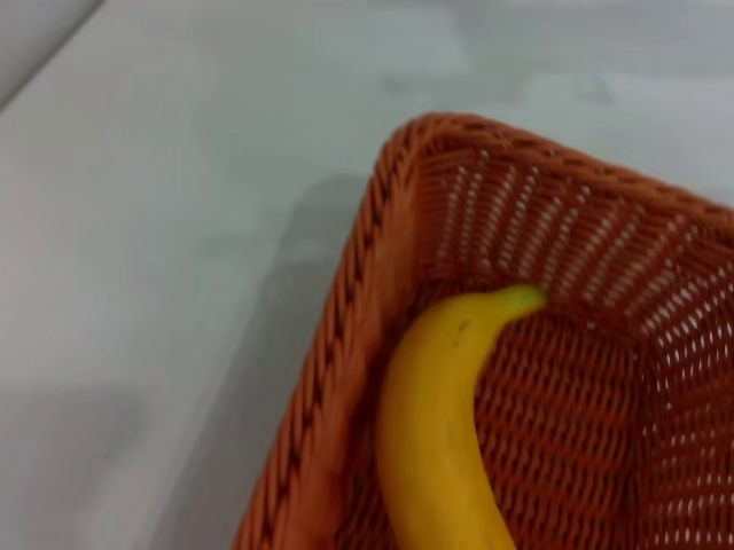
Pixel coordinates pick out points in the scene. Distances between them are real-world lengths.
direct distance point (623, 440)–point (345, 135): 22.9 cm.
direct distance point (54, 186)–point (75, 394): 11.9 cm.
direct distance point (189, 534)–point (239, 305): 11.4 cm.
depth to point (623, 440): 33.2 cm.
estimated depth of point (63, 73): 41.2 cm.
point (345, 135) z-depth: 42.3 cm.
